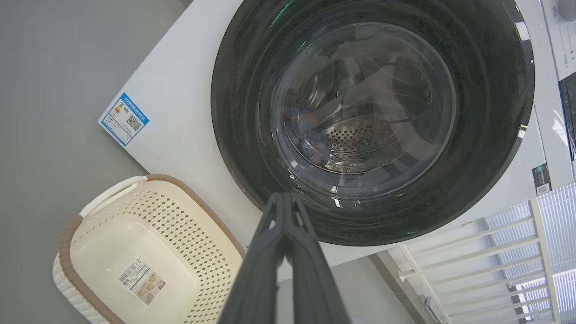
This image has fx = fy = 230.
The direct distance between the spot at column 508, row 14 and the door seen at column 365, row 112 works out to 8.2 in.
The spot at column 400, row 300 and the spot at column 206, row 294 are 50.5 in apart.
The spot at column 234, row 188 lies at roughly 18.6 in from the camera.
Relative to the camera, the spot at column 248, row 9 sits at a depth of 11.3 in.
The camera sees the door seen at column 365, row 112 at a depth of 15.1 in.
The spot at column 206, row 294 is at a depth of 18.1 in.
The scene depth at the spot at column 508, row 14 is 9.2 in.
Of the spot at column 341, row 173 and the spot at column 400, row 300, the lower depth value goes to the spot at column 341, row 173.
